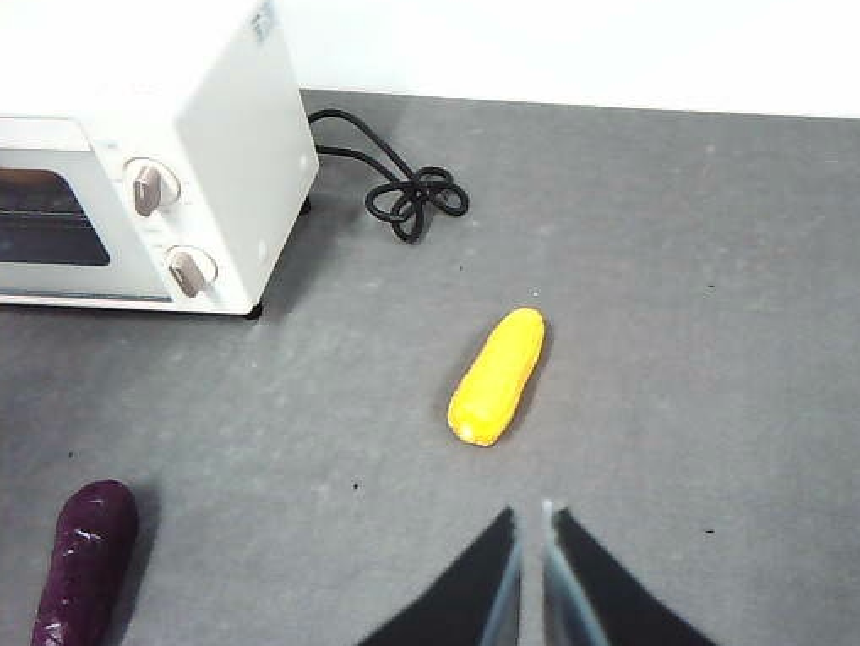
Measured across, the yellow fruit comes to 4.5 centimetres.
